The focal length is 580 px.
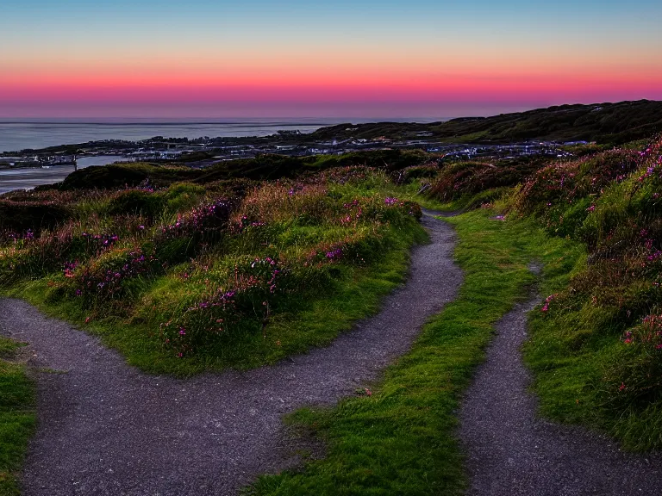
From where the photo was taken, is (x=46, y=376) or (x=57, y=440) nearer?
(x=57, y=440)

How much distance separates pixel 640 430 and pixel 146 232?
13877 mm

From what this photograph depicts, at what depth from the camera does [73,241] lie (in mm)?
15893

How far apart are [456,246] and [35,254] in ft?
37.2

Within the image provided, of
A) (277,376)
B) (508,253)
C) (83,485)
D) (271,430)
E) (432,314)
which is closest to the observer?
(83,485)

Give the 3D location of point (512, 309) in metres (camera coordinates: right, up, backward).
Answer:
(3.39, -1.16, -11.04)

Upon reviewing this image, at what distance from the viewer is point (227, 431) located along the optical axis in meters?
7.04

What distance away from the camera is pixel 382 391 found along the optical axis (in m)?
7.99

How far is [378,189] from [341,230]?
9395 millimetres

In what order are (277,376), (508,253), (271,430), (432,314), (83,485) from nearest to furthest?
(83,485) → (271,430) → (277,376) → (432,314) → (508,253)

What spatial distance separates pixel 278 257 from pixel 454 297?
12.3 feet

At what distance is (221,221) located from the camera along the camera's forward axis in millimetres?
16276

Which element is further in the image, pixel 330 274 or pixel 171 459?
pixel 330 274

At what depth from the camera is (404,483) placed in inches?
233

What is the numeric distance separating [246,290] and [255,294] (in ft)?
0.62

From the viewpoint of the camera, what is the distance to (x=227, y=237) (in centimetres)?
1550

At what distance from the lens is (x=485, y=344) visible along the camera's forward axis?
31.2 feet

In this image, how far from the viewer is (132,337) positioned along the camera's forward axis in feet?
32.6

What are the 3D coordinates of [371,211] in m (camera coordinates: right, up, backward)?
(1.19, 1.10, -17.40)

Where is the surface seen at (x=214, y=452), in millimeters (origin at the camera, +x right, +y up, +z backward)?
(-1346, -2357, -6566)

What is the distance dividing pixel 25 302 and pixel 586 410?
11.1 meters

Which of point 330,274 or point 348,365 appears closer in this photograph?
point 348,365

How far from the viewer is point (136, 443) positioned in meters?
6.79
